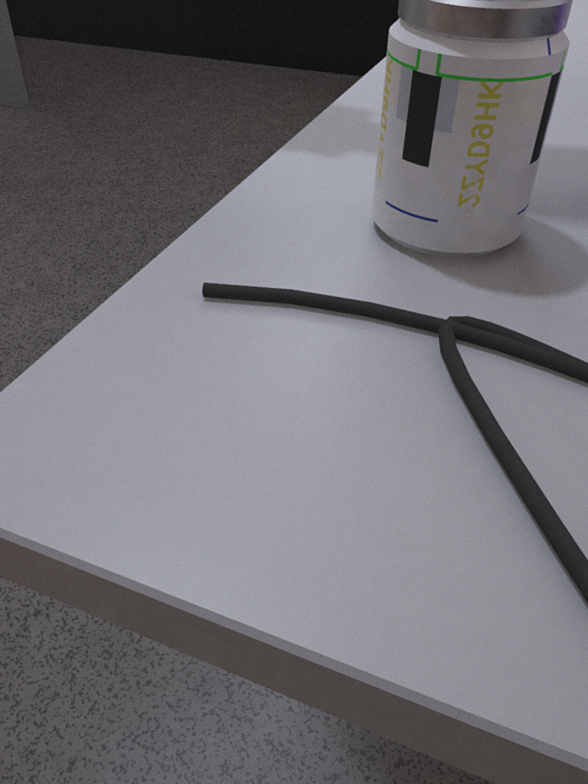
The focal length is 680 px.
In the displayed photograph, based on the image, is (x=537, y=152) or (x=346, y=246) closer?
(x=537, y=152)

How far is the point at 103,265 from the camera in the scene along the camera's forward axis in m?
1.789

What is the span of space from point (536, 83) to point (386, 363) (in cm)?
13.9

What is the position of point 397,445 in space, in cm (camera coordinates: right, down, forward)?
(3.7, 1.9, 24.6)

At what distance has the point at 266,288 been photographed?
0.312m

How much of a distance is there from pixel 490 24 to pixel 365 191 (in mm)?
139

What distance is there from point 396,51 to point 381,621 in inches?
9.72

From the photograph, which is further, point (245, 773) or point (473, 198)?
point (245, 773)

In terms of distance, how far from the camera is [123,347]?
0.288 metres

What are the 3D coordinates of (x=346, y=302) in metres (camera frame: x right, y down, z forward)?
(0.023, -0.040, 0.305)

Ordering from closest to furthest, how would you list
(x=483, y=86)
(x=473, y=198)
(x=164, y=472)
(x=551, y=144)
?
(x=164, y=472), (x=483, y=86), (x=473, y=198), (x=551, y=144)

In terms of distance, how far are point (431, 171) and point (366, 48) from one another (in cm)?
303.9

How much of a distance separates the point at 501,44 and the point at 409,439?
171 millimetres

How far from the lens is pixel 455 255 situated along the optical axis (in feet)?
1.137

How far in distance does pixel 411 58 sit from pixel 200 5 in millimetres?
3287

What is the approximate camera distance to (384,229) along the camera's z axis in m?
0.357

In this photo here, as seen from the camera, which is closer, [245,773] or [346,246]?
[346,246]

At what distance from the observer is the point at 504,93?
0.961 ft

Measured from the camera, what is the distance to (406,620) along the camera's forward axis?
19.3cm

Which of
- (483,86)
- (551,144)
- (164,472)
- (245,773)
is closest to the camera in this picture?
(164,472)

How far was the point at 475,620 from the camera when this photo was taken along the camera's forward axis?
0.636ft

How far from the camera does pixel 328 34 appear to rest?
3018 mm

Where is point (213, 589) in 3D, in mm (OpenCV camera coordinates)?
(-23, 58, 200)
